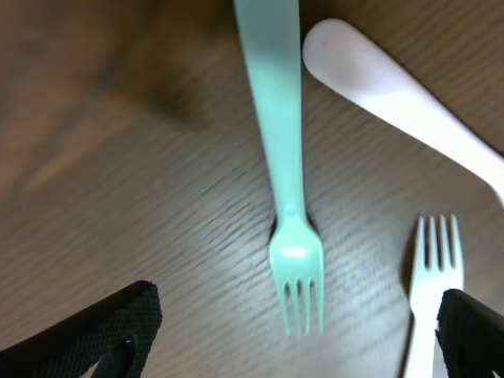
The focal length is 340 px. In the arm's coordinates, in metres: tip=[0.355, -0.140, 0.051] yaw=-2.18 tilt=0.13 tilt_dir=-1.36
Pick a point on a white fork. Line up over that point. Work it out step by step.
White fork: pixel (347, 62)
Spot straight below the gripper: (284, 222)
Error right in the picture ≈ 0.023 m
Error up in the picture ≈ 0.067 m
Picture right, in the arm's axes = (cos(yaw), sin(yaw)) = (cos(-2.18), sin(-2.18)) = (-0.572, -0.820)
Picture up, in the arm's axes = (-sin(yaw), cos(yaw)) = (0.820, -0.572)
Move = error right × picture right + error up × picture up = 0.023 × (-0.572, -0.820) + 0.067 × (0.820, -0.572) = (0.042, -0.057) m
Target = tip + move = (0.355, -0.140) + (0.042, -0.057) = (0.397, -0.197) m
Distance to move = √(0.042² + (-0.057)²) = 0.071 m
Lined up already (within 0.02 m)? 0.071 ≥ 0.02, so no
